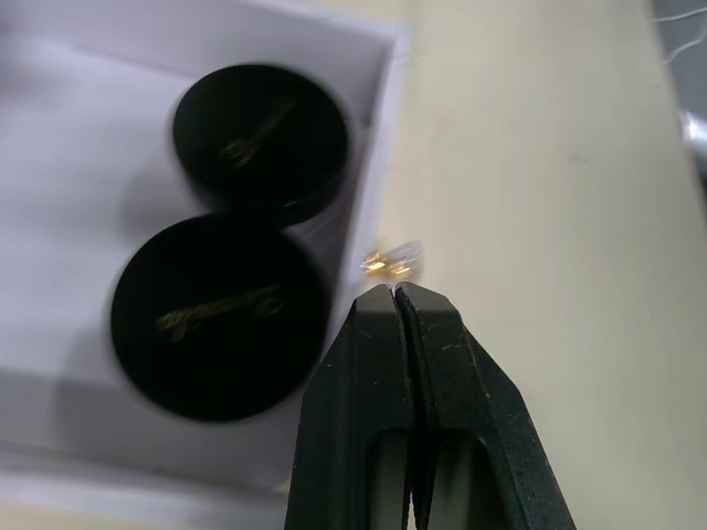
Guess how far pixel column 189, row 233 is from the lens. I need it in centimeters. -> 10.1 cm
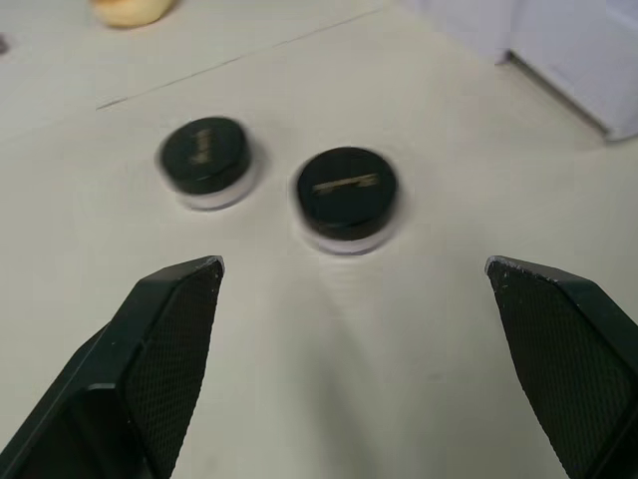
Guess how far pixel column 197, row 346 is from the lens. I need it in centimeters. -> 8.1 cm
